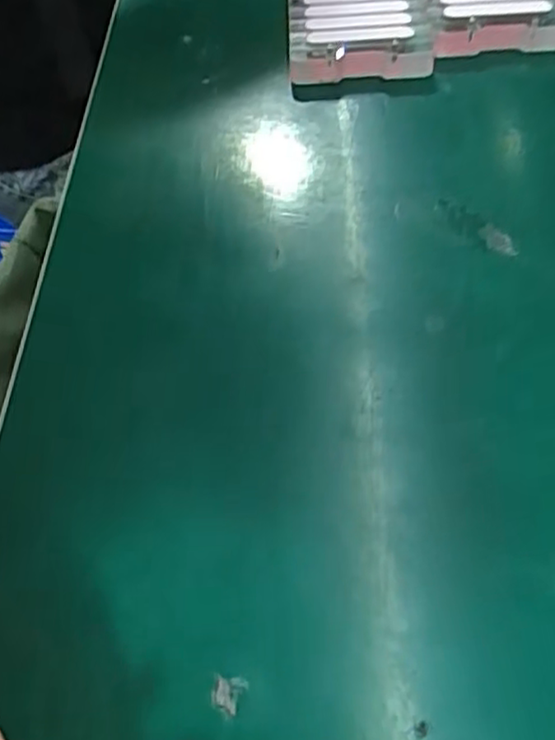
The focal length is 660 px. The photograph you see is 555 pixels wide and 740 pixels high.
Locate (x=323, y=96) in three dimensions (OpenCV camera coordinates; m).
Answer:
(0.022, -0.131, 0.318)

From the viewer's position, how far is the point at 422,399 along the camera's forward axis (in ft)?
0.700

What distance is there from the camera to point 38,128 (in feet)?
2.102

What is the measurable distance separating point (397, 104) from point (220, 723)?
0.268m

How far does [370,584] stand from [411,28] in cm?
26.9

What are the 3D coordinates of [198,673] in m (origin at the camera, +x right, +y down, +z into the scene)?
(-0.021, 0.079, 0.168)

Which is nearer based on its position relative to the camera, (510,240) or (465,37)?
(510,240)

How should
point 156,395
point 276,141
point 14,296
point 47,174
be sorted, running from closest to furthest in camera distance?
point 156,395 < point 276,141 < point 14,296 < point 47,174

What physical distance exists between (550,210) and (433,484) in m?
0.127

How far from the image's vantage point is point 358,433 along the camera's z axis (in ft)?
0.684

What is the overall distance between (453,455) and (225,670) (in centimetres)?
9.1

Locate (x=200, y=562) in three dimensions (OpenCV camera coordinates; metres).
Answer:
(-0.022, 0.055, 0.186)

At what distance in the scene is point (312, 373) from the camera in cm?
22.0

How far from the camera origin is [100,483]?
20.5 centimetres

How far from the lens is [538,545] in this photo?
18.2cm

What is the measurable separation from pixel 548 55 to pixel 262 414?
0.803 ft

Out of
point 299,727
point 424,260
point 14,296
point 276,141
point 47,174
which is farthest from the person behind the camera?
point 47,174

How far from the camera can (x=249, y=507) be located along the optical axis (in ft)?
0.644

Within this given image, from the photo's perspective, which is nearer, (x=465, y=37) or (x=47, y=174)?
(x=465, y=37)

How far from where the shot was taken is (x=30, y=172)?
65.7cm

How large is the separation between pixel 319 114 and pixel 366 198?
0.061 m

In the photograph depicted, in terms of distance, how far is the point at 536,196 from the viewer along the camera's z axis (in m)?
0.260

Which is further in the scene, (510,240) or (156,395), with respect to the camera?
(510,240)
